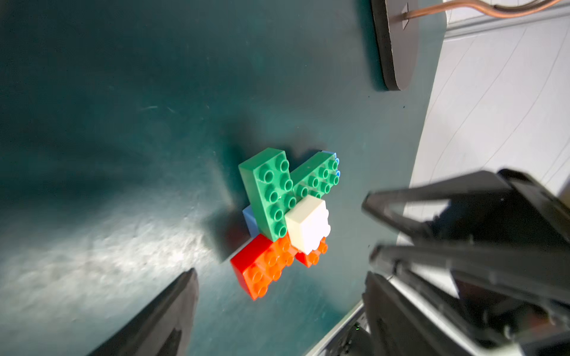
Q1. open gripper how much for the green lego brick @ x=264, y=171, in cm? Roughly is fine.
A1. The green lego brick @ x=264, y=171: about 3 cm.

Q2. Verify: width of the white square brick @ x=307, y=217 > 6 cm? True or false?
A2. false

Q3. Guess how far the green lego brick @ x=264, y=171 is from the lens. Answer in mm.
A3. I'd estimate 131 mm.

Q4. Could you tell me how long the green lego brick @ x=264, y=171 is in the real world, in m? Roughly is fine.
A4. Roughly 0.06 m at its longest.

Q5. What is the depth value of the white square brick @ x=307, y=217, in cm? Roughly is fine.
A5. Roughly 15 cm.

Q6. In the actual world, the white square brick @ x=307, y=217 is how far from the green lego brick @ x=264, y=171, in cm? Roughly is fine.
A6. 5 cm or so.

